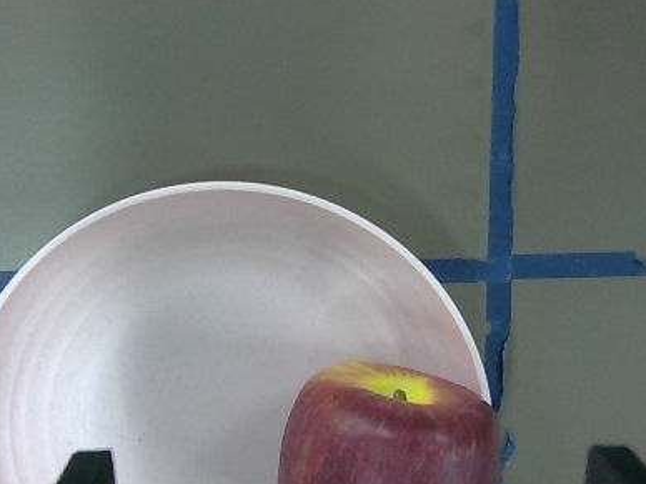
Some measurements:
From the camera's view, the hand is located, with respect to the apple, on the left.
From the camera's view, relative to the apple, the plate at (162, 335) is on the left.
Considering only the image's vertical axis, the way the plate at (162, 335) lies from the apple is up.
